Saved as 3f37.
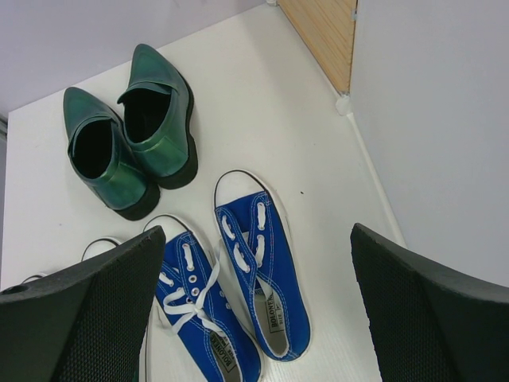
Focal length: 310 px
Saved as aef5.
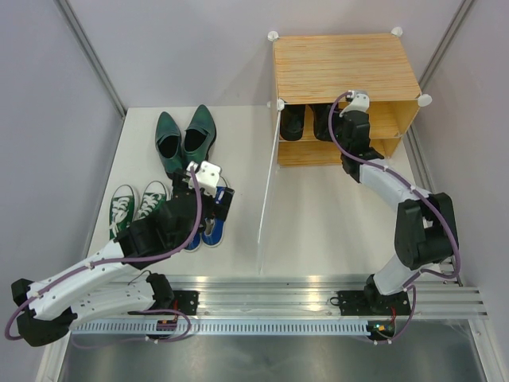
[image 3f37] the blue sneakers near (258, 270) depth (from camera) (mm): 352
